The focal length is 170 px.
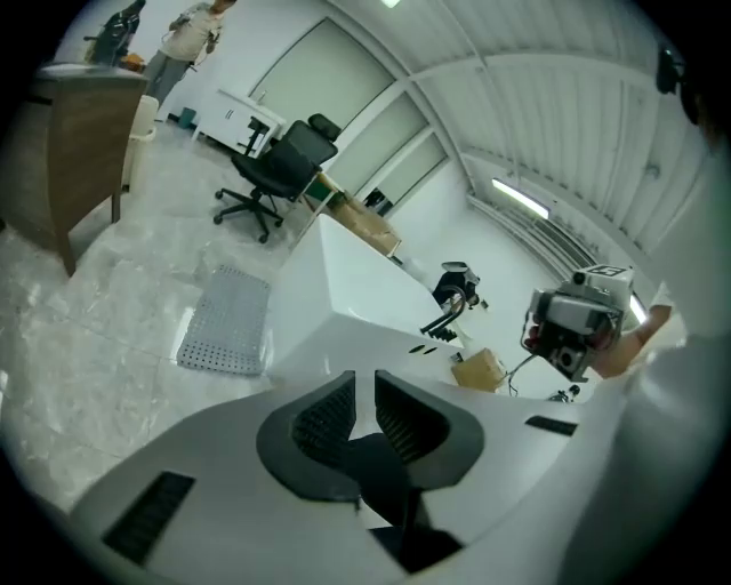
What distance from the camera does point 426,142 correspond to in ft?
8.251

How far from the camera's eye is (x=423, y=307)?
45.94 inches

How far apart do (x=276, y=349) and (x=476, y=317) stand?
347.4 centimetres

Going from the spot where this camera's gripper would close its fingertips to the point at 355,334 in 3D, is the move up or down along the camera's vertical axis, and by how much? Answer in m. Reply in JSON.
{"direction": "down", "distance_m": 0.099}

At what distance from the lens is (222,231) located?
0.977 m

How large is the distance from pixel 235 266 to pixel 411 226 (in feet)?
11.688

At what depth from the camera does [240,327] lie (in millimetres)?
742

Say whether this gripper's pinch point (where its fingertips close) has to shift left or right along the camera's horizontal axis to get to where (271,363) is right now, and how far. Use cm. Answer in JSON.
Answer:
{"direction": "left", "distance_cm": 41.2}

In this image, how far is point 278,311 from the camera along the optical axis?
79.7 centimetres

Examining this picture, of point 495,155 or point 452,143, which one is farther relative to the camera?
point 452,143

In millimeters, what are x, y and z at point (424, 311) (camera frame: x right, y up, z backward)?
(420, -143, -1132)

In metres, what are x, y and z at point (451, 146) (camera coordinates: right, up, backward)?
(1.708, 2.765, -2.521)

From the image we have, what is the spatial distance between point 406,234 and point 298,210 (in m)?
2.514

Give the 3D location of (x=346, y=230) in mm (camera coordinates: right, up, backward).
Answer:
(-102, 382, -1053)

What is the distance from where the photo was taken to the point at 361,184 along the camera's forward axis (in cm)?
291.3

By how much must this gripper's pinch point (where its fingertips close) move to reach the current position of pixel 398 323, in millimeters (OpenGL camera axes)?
(139, -87, -594)

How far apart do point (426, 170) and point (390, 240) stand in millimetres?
2065

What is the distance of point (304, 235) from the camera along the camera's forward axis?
3.044 feet

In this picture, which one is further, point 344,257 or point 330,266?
point 344,257

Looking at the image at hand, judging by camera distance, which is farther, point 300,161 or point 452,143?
point 452,143

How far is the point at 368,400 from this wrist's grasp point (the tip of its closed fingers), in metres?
1.108

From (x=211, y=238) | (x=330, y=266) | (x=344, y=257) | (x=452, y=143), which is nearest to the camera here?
(x=330, y=266)

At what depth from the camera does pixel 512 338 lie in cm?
242.9

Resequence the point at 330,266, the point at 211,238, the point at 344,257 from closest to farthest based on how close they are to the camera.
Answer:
the point at 330,266 < the point at 344,257 < the point at 211,238

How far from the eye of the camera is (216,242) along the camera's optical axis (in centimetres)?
89.5

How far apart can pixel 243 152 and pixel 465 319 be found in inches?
179.18

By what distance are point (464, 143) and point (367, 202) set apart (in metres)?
2.219
